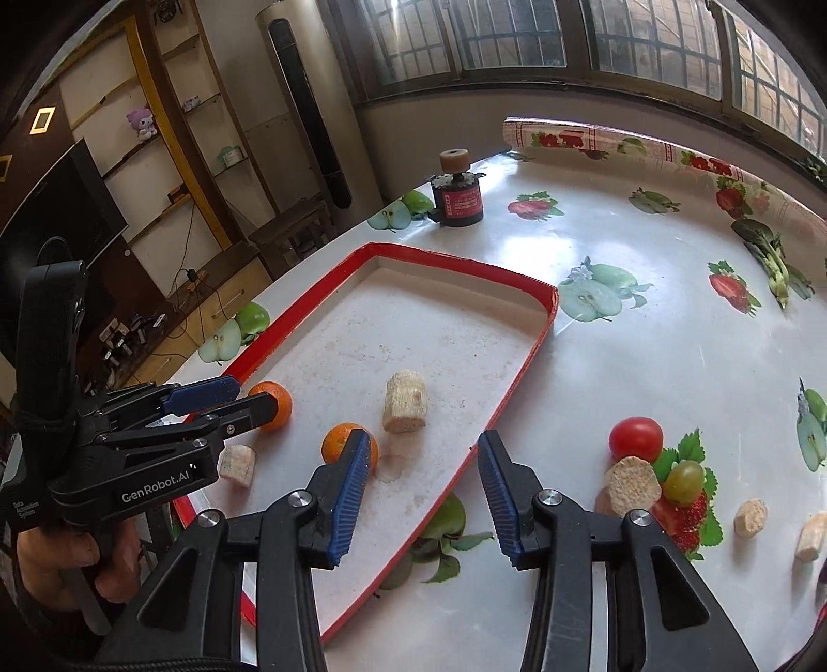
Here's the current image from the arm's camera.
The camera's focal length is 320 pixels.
(1) Trimming a strip off just one side edge, which side, right or left, would you crop to cut out the red tomato at 639,437 but keep the beige chunk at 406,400?
Solution: right
(2) Measuring horizontal pixel position from the image's left edge, is the beige chunk nearer to that edge than the red tomato at 639,437?
Solution: yes
